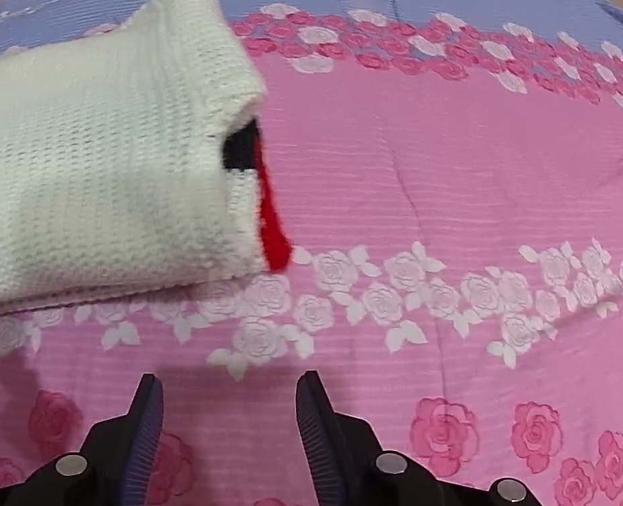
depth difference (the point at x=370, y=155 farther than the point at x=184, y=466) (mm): 98
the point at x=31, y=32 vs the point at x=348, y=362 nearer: point at x=348, y=362
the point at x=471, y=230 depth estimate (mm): 225
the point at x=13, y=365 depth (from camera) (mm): 163
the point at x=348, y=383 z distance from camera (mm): 177
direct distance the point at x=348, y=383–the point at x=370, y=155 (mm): 139
